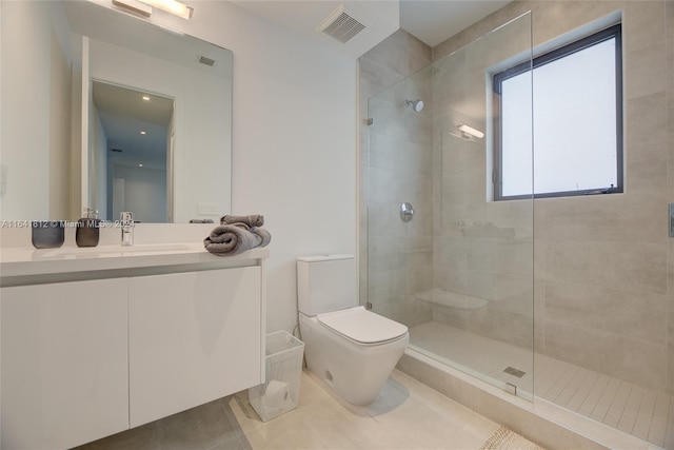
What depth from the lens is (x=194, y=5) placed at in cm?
151

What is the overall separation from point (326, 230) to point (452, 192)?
105 cm

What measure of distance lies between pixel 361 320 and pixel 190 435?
3.16 feet

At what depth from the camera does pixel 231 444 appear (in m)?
1.24

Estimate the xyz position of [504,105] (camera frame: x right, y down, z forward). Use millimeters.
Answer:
(1096, -777, 1850)

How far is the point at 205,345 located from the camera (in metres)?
0.98

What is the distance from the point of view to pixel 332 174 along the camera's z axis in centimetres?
201

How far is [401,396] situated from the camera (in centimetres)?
160

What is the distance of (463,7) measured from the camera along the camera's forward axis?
2158mm

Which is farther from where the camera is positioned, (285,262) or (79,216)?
(285,262)

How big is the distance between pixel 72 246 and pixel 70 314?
60 centimetres

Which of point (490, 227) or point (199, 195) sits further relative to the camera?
point (490, 227)

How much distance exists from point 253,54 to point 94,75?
79 centimetres

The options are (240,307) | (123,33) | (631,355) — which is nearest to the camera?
(240,307)

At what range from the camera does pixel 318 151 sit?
6.35ft

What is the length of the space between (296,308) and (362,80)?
1732mm

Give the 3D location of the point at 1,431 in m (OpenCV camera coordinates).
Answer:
(-0.82, 0.51, 0.69)

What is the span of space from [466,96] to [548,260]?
1286 millimetres

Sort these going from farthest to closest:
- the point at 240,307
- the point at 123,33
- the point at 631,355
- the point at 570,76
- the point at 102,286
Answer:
the point at 570,76
the point at 631,355
the point at 123,33
the point at 240,307
the point at 102,286

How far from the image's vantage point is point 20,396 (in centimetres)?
71

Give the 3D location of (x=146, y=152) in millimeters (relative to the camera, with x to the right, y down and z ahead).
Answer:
(-936, -358, 1396)

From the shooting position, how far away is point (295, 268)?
1.83 m

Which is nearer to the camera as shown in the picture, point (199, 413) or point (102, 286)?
point (102, 286)
